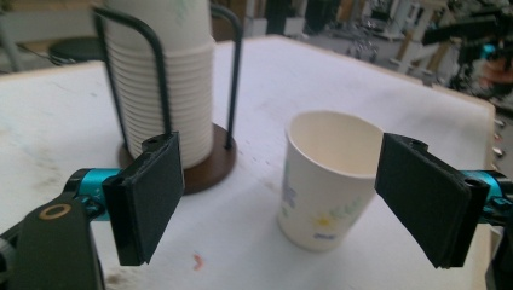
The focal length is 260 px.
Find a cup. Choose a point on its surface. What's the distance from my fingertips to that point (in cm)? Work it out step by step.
Where the fingertips would meet: pixel (279, 162), depth ~ 11.4 cm
Cup: pixel (329, 178), depth ~ 14.2 cm
Forward = object depth - fingertip depth = 14.2 - 11.4 = 2.8 cm
Right of the fingertips ~ 3.0 cm
Down from the fingertips ~ 1.1 cm
Total distance = sqrt(forward**2 + right**2 + down**2) = sqrt(2.8**2 + 3.0**2 + 1.1**2) = 4.2 cm
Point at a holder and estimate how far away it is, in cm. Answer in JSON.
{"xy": [206, 166], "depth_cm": 23.0}
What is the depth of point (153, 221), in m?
0.077
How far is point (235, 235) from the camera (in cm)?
19.0
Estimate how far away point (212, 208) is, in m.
0.207
